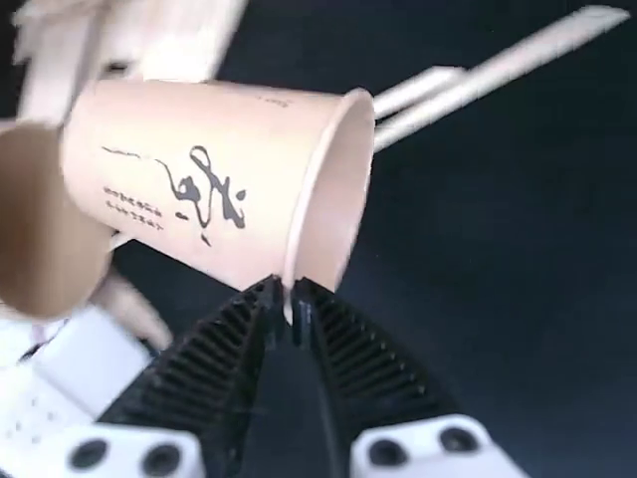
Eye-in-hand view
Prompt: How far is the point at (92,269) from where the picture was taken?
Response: The depth is 7.8 inches.

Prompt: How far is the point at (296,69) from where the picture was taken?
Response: The depth is 7.2 inches.

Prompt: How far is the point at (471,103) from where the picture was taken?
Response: The depth is 7.5 inches.

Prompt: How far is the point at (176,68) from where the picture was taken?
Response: The depth is 7.2 inches.

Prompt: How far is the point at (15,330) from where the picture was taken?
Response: The depth is 8.9 inches.

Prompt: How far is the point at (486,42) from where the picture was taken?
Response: The depth is 7.1 inches.

